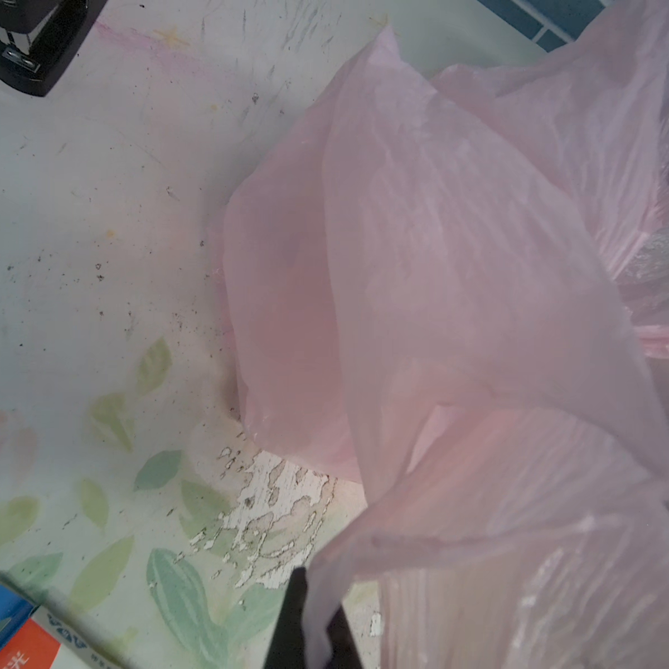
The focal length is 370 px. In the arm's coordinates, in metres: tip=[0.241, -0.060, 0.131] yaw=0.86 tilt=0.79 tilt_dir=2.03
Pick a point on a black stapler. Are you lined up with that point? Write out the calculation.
Black stapler: pixel (45, 29)
Going straight down, the gripper lands at: (304, 583)
Gap right in the image ≈ -0.114 m
Gap up in the image ≈ 0.258 m
Image right, in the arm's axes = (cos(yaw), sin(yaw)) = (cos(0.86), sin(0.86)) = (0.652, 0.758)
Image up, in the arm's axes = (-sin(yaw), cos(yaw)) = (-0.758, 0.652)
Move = gap right * image right + gap up * image up = -0.114 * (0.652, 0.758) + 0.258 * (-0.758, 0.652) = (-0.270, 0.082) m
New position = tip + move = (0.241, -0.060) + (-0.270, 0.082) = (-0.029, 0.022) m
Length of the move = sqrt((-0.270)^2 + 0.082^2) = 0.282 m
Lined up (within 0.02 m)? 0.282 >= 0.02, so no
